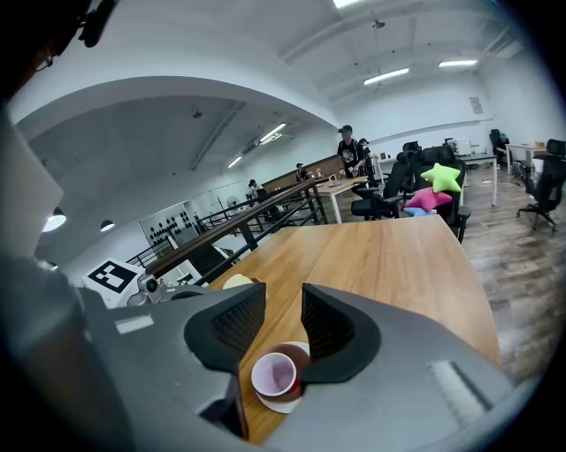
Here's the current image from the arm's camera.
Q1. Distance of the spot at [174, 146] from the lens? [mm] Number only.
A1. 3255

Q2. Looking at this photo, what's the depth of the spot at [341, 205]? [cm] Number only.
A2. 370.4

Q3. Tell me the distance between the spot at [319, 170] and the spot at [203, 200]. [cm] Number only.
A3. 541.5

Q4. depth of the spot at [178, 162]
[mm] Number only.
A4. 4397

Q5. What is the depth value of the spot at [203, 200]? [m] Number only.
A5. 5.706

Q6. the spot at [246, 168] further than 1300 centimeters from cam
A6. no

